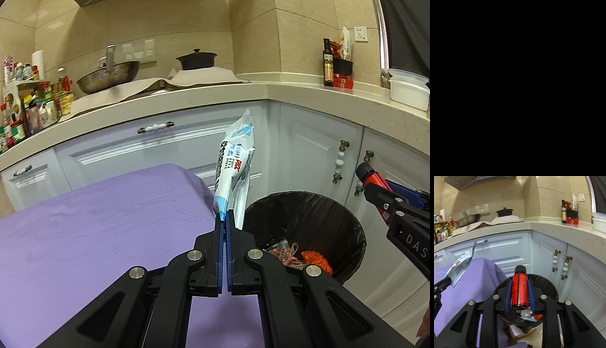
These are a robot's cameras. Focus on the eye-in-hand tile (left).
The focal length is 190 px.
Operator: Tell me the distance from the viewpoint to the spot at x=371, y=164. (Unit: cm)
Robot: ~31.0cm.
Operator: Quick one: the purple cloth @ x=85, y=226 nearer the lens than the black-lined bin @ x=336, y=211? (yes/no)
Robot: Yes.
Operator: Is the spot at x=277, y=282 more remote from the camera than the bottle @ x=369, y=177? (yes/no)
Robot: No.
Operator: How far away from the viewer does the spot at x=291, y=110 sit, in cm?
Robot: ~54.5cm.
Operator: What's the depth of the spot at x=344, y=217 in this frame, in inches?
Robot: ~13.5in.
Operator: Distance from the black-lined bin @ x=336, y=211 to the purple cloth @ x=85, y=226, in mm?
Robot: ~535mm.
